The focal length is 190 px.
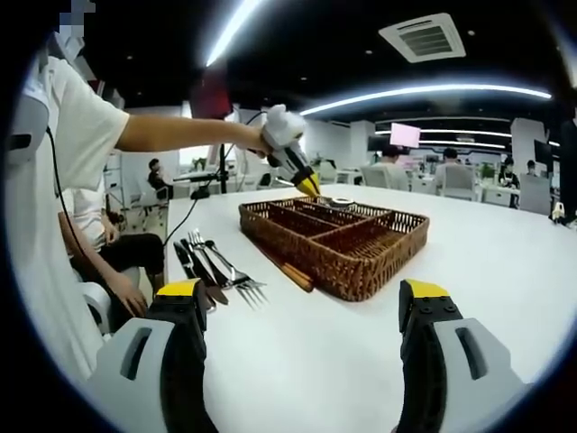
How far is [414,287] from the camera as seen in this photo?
0.087 meters

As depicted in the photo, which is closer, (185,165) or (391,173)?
(391,173)

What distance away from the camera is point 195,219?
52.0 centimetres

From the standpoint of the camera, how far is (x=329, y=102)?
13.998ft

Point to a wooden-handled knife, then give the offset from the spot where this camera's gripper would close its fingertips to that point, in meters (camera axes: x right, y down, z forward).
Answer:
(287, 268), offset (-0.027, 0.039, 0.134)

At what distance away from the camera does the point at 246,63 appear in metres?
2.624

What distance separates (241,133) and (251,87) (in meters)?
4.072

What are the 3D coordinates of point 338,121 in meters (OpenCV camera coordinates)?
(1.263, -2.535, 5.504)

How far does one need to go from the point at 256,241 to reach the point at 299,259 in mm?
141

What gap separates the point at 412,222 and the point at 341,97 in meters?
4.541

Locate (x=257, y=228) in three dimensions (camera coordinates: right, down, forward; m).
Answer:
(-0.079, 0.051, 0.361)

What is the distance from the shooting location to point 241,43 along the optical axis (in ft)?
6.685

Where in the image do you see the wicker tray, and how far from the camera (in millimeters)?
[360,263], 182 millimeters

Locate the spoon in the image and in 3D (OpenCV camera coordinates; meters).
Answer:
(339,201), at (0.115, -0.002, 0.525)

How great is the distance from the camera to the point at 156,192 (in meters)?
2.766

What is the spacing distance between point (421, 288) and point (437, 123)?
551.6 cm

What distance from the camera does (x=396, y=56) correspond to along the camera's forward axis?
6.797 feet

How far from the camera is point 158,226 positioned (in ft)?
7.864

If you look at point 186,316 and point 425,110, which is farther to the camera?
point 425,110

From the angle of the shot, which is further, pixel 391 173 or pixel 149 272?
pixel 391 173
